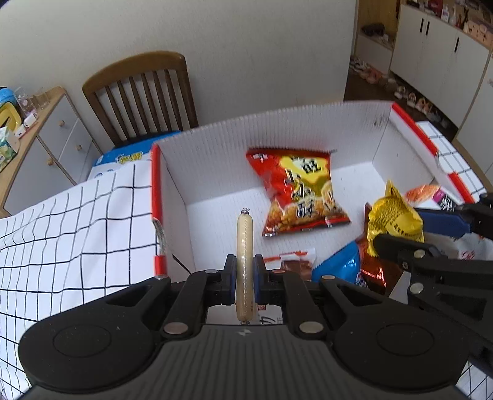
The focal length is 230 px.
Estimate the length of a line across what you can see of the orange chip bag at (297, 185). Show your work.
True span ≈ 8.5 cm
Edges: (290, 150), (306, 229)
Apparent span = √((306 − 290)² + (229 − 150)²) = 81 px
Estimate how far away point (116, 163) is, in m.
0.785
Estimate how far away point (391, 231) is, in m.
0.130
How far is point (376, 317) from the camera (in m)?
0.055
